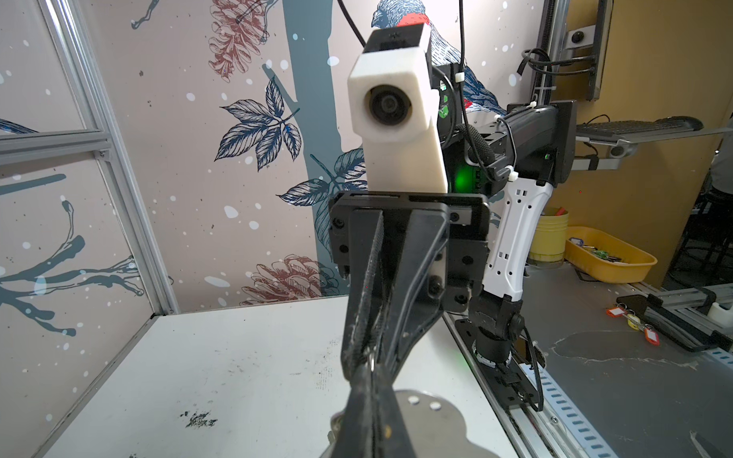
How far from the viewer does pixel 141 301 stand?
2.270 ft

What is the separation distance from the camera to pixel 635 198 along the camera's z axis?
865mm

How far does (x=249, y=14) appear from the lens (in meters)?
0.53

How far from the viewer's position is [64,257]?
516mm

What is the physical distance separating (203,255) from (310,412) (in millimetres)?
484

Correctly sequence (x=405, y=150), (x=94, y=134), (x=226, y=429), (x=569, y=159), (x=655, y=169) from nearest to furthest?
(x=405, y=150), (x=569, y=159), (x=226, y=429), (x=94, y=134), (x=655, y=169)

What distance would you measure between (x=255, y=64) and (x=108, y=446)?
67.9cm

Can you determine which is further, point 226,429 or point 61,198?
point 61,198

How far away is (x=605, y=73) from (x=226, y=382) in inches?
44.03

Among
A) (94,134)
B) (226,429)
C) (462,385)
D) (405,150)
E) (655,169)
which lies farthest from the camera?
(655,169)

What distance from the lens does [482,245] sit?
16.0cm

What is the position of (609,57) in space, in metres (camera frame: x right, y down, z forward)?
(0.623, -0.411, 0.672)

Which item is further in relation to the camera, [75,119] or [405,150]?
[75,119]

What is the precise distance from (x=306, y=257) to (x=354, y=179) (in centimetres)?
24.8

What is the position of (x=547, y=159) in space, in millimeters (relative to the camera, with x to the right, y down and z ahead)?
(283, -102, 413)

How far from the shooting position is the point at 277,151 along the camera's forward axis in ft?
2.09

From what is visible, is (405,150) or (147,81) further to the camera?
(147,81)

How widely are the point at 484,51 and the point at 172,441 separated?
0.93 meters

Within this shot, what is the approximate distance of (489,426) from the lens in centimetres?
43.0

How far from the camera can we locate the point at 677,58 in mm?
686

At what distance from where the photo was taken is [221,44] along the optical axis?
1.795 ft

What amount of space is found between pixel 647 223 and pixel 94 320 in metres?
1.57

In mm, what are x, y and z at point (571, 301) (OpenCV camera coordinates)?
(523, 172, 682)
